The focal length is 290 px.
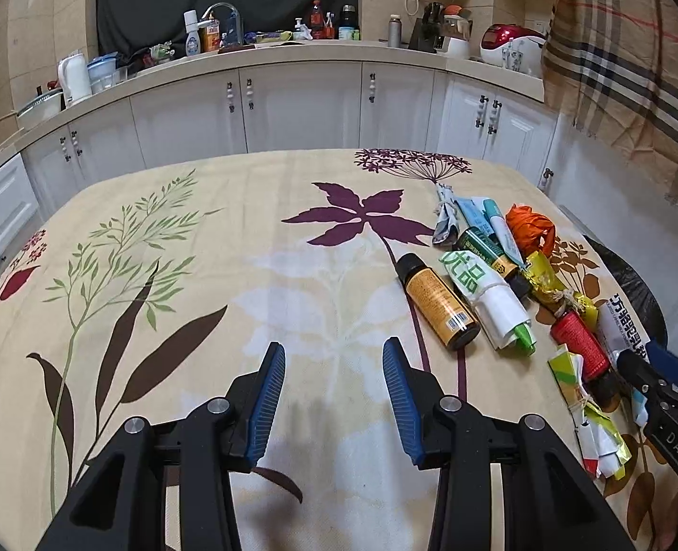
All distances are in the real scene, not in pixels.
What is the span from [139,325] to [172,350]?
3.9 centimetres

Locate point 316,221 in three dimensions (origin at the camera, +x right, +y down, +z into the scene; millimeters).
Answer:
(-20, -48, 255)

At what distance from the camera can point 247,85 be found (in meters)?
0.826

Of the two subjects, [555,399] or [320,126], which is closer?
[555,399]

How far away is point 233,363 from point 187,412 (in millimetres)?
40

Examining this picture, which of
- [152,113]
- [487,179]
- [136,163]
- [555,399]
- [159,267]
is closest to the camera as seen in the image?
[555,399]

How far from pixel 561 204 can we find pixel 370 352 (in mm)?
713

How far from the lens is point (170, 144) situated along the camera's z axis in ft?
2.944

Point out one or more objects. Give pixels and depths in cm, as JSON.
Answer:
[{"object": "counter", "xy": [187, 291], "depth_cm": 19.1}]

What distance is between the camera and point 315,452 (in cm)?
12.1

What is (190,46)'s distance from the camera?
1012 millimetres

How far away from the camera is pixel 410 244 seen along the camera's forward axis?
0.764 feet

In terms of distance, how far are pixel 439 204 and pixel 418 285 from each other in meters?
0.132

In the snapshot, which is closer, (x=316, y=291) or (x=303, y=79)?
(x=316, y=291)

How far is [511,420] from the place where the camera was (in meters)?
0.128

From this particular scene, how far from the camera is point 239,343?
0.163 meters

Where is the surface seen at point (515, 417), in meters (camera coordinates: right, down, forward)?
(0.100, 0.080, 0.128)

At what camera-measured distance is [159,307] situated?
179mm
